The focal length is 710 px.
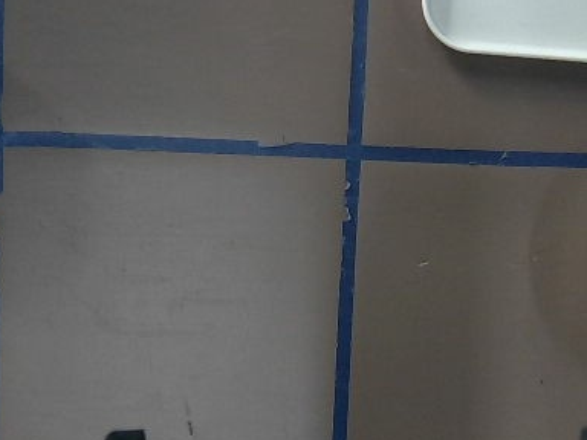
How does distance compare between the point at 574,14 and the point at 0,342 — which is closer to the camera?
the point at 574,14

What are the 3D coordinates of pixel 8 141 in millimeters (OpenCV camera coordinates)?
(-193, -54, 481)

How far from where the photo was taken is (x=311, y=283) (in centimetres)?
48.7

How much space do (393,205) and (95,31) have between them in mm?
233

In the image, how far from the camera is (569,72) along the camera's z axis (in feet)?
1.54

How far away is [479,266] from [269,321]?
0.486 feet

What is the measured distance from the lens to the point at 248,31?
0.47m

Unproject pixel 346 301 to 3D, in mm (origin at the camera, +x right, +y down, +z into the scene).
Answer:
(36, 56, 487)

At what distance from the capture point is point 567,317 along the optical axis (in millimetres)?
486

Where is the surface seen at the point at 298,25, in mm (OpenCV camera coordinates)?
(4, -131, 469)

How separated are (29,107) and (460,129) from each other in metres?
0.29

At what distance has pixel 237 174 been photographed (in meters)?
0.48

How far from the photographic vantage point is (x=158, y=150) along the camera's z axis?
479 mm

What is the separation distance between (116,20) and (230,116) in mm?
99

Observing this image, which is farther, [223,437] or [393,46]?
[223,437]

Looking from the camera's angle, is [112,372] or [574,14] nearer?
[574,14]

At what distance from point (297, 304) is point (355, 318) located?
0.04 metres

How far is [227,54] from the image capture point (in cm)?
47.2

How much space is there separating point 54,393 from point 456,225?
0.30 metres

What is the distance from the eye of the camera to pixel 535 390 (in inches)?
19.35

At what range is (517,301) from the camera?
1.593 ft
